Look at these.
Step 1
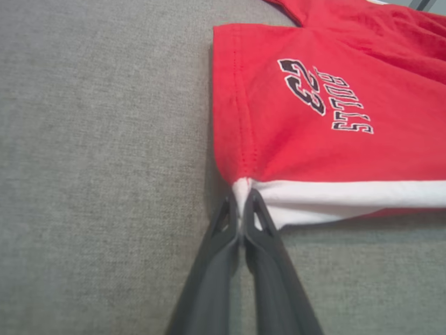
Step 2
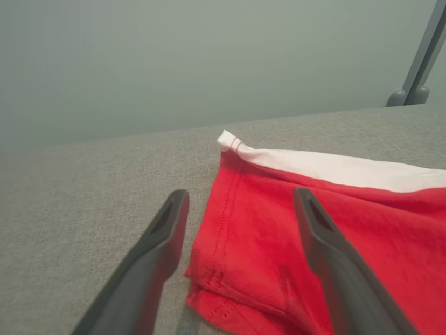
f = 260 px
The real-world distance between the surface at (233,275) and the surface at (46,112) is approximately 541 millimetres.
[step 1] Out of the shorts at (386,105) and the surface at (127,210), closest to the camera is the surface at (127,210).
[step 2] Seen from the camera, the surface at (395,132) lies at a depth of 264 millimetres.
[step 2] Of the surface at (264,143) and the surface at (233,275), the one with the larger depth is the surface at (264,143).
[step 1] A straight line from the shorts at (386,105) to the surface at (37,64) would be 212 millimetres long.
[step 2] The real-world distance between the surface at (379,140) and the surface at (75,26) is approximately 476 millimetres.
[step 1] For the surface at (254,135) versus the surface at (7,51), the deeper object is the surface at (7,51).
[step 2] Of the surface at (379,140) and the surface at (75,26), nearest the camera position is the surface at (379,140).
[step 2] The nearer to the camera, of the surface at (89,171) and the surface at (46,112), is the surface at (89,171).
